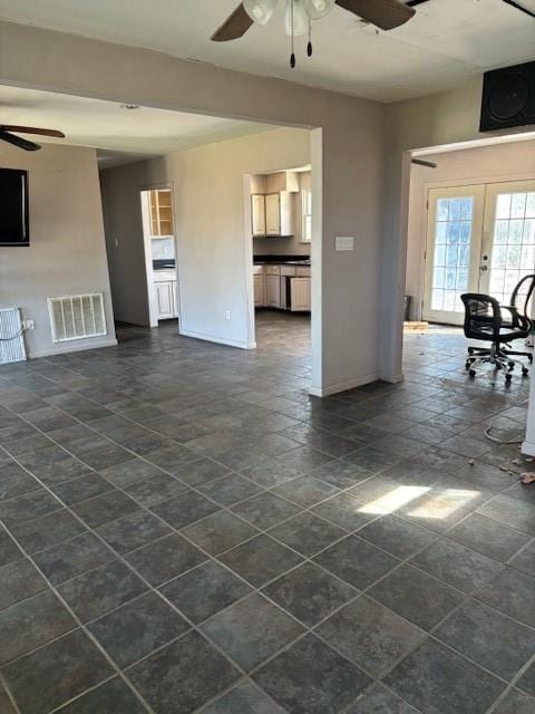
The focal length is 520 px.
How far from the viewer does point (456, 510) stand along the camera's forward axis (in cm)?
281

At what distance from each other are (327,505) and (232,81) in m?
2.90

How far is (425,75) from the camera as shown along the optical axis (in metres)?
3.90

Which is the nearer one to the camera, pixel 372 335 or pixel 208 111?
pixel 208 111

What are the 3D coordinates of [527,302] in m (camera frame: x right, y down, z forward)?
(3.24, -0.67, 6.46)

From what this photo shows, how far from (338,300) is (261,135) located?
2.58m

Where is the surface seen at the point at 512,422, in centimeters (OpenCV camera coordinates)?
(193, 51, 409)

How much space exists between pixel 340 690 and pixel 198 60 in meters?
3.52

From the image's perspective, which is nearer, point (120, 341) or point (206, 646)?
point (206, 646)

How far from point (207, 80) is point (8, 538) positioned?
3.05 metres

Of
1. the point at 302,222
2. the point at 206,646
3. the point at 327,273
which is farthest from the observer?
the point at 302,222

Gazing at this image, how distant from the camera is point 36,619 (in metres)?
2.08

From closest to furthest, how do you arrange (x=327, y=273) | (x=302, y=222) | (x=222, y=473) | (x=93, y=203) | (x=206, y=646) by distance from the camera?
(x=206, y=646)
(x=222, y=473)
(x=327, y=273)
(x=93, y=203)
(x=302, y=222)

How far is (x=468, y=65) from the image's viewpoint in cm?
371

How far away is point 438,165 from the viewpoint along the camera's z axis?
800 cm

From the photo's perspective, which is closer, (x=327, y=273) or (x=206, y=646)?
(x=206, y=646)

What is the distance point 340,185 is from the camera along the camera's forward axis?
454 cm

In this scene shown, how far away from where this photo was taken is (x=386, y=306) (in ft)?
16.8

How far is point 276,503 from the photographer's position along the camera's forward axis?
2.90m

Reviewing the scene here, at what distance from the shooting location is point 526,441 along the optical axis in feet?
11.4

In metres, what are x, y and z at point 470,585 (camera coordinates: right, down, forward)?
(0.87, 0.98, 2.22)

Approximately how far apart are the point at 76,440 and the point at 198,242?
398cm

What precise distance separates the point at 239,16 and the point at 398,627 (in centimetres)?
251
